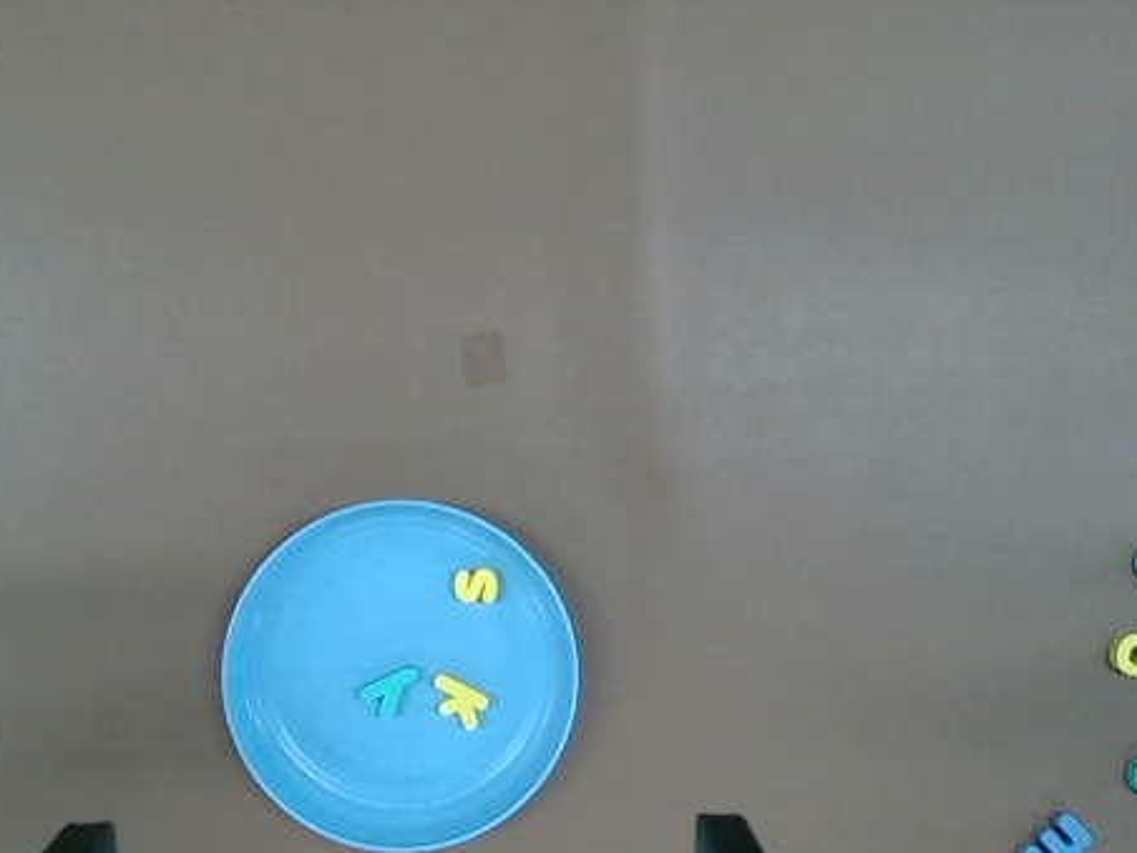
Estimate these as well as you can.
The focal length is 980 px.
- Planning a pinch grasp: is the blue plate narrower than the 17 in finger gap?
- Yes
